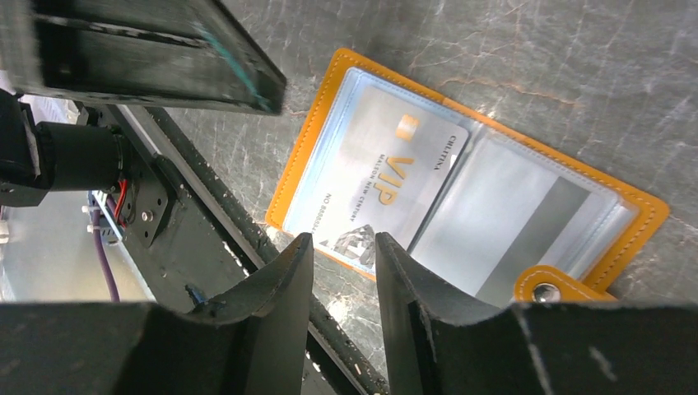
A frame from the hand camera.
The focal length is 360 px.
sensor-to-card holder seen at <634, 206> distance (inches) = 5
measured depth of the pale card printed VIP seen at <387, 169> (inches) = 7
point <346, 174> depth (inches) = 7
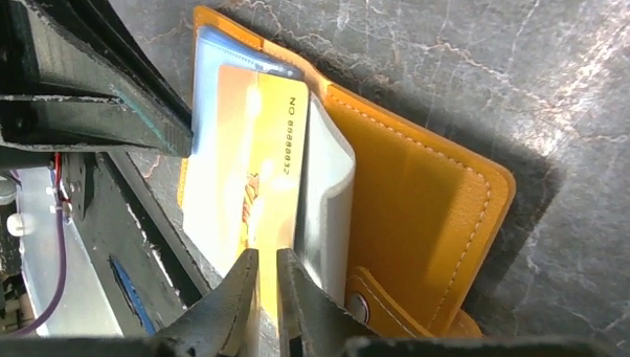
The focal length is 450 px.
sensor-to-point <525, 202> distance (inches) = 4
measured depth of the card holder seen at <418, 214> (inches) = 5
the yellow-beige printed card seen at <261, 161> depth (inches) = 6
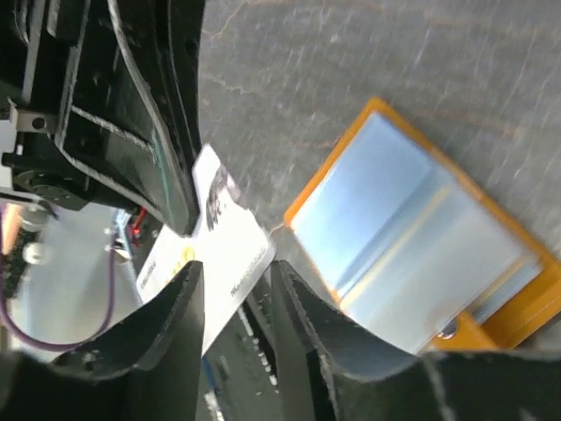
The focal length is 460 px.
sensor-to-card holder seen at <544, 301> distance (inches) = 8
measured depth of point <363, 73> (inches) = 12
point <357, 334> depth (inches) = 3
